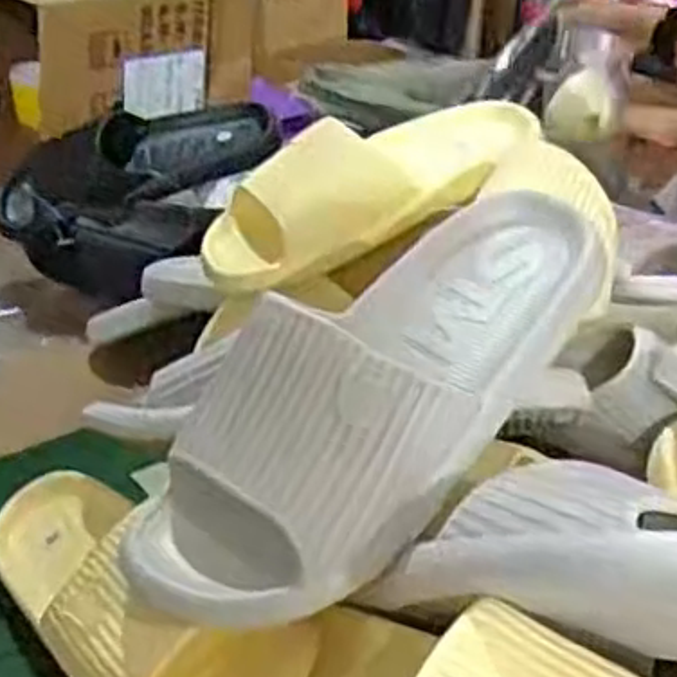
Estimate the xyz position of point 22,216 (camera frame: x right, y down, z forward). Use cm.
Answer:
(-28.6, -11.0, 94.5)

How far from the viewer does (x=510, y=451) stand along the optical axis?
0.559 metres

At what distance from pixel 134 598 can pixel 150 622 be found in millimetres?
14

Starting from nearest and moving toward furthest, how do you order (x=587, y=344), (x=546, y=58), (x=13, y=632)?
(x=13, y=632), (x=587, y=344), (x=546, y=58)

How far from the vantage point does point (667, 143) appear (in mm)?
1259

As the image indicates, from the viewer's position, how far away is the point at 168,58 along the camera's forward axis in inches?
44.72

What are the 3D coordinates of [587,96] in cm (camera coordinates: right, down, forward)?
(32.3, -31.5, 140.4)

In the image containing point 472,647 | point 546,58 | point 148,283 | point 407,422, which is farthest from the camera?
point 546,58

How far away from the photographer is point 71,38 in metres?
1.064

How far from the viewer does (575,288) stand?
1.798ft

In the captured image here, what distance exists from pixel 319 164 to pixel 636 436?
10.40 inches

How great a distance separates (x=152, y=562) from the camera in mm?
488

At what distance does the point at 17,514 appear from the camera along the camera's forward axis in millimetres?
628

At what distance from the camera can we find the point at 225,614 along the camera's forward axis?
0.477m

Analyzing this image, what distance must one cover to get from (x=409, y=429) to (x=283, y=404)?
5.8 centimetres

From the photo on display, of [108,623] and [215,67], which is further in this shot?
[215,67]

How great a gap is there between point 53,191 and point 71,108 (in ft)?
0.710

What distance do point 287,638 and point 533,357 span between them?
0.181 m

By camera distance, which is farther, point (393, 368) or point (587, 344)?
point (587, 344)

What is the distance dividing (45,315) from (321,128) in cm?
34.0

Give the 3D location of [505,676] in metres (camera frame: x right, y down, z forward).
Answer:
(0.063, 0.129, 0.414)

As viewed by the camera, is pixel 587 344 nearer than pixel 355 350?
No

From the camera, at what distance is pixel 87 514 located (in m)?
0.632
